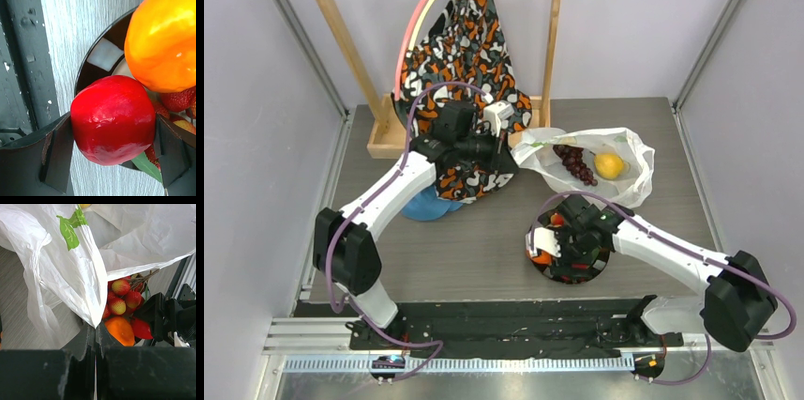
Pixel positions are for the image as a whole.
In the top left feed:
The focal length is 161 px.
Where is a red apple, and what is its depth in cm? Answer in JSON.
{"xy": [112, 118], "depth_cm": 11.0}
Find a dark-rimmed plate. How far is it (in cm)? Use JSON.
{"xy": [94, 49], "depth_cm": 14.6}
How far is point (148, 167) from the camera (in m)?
0.176
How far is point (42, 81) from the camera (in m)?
0.208
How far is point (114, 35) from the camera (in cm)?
14.3
